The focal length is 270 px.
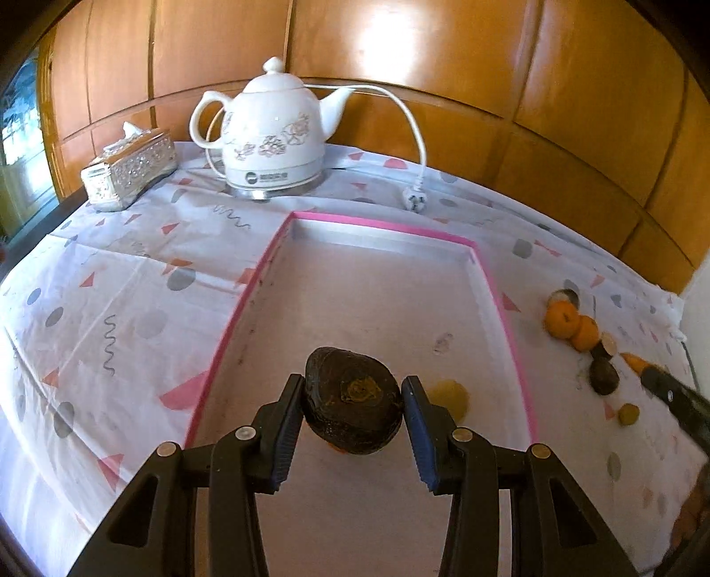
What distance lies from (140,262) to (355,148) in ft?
1.201

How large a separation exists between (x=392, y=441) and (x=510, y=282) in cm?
22.6

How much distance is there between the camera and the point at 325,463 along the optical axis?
13.1cm

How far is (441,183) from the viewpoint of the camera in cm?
39.1

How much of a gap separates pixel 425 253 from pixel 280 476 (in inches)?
9.47

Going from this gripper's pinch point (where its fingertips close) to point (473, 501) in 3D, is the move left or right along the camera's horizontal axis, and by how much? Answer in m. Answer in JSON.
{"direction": "right", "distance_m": 0.028}

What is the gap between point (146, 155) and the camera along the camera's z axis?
310 mm

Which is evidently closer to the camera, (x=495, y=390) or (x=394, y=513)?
(x=394, y=513)

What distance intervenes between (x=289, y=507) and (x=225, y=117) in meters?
0.409

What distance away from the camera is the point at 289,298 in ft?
0.685

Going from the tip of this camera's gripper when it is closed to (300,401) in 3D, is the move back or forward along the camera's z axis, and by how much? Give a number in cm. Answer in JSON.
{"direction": "back", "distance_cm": 3.1}

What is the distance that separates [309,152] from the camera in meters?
0.309

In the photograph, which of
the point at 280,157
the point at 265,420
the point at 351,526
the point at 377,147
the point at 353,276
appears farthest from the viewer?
the point at 377,147

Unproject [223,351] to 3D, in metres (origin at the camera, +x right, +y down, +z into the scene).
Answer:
(-0.075, 0.025, 0.145)

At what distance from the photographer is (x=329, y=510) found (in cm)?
11.3

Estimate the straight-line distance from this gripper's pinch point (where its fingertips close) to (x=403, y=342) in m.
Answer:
0.073

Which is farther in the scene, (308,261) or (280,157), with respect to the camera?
(280,157)

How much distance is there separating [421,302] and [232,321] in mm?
147

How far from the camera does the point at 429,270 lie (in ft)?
0.821

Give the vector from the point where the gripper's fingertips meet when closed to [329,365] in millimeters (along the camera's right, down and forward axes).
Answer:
(-9, -12, -24)

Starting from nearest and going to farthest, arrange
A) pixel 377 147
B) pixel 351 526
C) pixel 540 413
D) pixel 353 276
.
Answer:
pixel 351 526
pixel 540 413
pixel 353 276
pixel 377 147

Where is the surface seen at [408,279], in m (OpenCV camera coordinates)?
(0.050, -0.026, 0.239)

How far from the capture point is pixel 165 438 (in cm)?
12.3

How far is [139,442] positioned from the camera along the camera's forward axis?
0.381ft

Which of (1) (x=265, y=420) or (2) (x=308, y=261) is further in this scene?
(2) (x=308, y=261)

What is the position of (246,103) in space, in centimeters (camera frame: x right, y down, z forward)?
(-13.2, -25.4, 24.7)

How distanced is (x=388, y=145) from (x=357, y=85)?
0.120 metres
